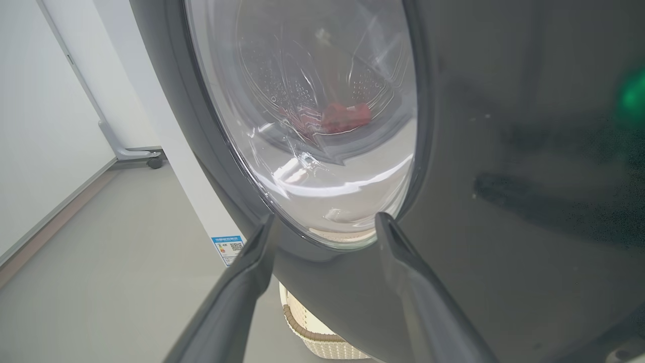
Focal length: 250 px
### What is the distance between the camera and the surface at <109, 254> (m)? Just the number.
0.69

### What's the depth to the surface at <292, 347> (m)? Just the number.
0.47

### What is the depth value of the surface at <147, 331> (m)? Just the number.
0.51

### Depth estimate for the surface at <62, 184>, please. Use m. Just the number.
0.83

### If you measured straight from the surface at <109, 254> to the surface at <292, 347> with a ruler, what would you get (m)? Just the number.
0.61

